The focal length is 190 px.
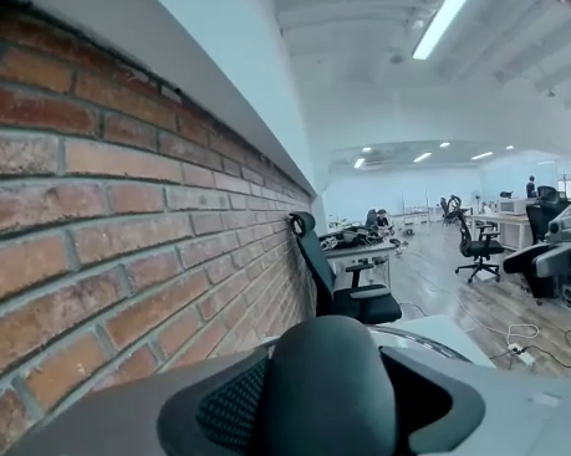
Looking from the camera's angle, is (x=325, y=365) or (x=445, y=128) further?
(x=445, y=128)

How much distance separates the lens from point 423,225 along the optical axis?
4.65 metres

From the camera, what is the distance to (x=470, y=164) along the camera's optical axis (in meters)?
3.90

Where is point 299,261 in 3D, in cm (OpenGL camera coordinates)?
(9.5, -24.0, -132.8)

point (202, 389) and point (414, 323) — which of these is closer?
point (202, 389)

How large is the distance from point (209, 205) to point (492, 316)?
2.29 meters

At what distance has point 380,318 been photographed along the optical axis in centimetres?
97.3

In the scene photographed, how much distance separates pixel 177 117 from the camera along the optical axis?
0.39 meters

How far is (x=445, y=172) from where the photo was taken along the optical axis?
170.12 inches

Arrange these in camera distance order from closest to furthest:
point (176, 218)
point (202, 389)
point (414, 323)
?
point (202, 389) → point (176, 218) → point (414, 323)

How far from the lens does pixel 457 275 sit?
6.201ft

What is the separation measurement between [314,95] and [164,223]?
3.27 m

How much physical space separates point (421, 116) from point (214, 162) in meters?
3.53

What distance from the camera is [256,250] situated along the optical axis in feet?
2.29

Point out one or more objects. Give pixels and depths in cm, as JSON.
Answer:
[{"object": "black lid knob", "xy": [330, 387], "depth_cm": 6.6}]

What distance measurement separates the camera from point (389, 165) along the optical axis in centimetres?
522.1

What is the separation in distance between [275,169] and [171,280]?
974 mm

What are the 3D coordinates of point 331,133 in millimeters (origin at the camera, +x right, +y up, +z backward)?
(669, 1500, -2780)
